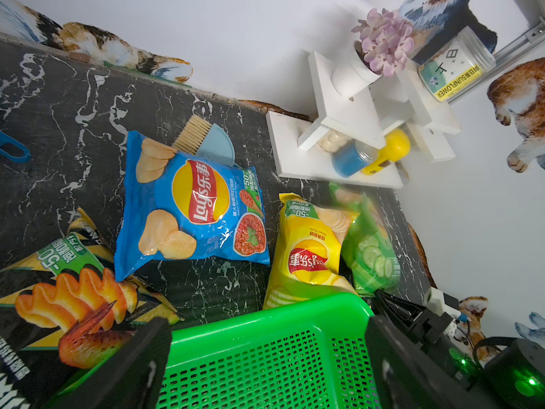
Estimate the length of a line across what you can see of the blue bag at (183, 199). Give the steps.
True size ≈ 18.9 cm
Edges: (125, 205), (261, 191)
Size in the image = √((261 - 125)² + (205 - 191)²) = 137 px
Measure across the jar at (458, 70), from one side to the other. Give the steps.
True size ≈ 7.8 cm
Edges: (441, 48), (469, 83)
Size in the image = √((469 - 441)² + (83 - 48)²) = 45 px
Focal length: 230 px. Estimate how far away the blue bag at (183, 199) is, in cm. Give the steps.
Depth = focal length · true size / size in the image = 230 · 18.9 / 137 = 31.7 cm
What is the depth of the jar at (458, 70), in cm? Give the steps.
Depth = focal length · true size / size in the image = 230 · 7.8 / 45 = 39.9 cm
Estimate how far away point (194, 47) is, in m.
0.404
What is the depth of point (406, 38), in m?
0.330
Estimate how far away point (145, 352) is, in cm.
7.3
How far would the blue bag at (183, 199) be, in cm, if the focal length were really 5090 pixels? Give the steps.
Depth = focal length · true size / size in the image = 5090 · 18.9 / 137 = 702.2 cm
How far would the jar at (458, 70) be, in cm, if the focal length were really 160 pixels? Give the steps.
Depth = focal length · true size / size in the image = 160 · 7.8 / 45 = 27.7 cm
